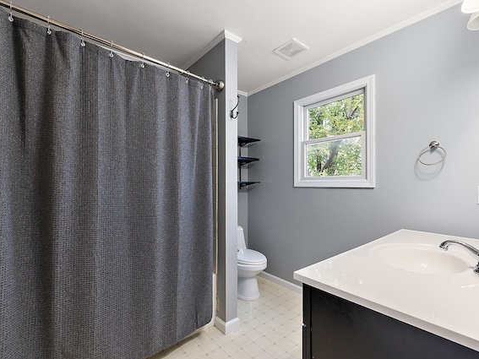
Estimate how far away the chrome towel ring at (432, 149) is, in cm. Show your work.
Edge pixels: (417, 162), (439, 142)
Physical span ~ 19.7 cm
Apparent span = sqrt((439 - 417)**2 + (162 - 142)**2) = 30 px
Focal length ~ 220 px
Distance = focal length * physical span / apparent span = 220 * 19.7 / 30 = 144.5 cm
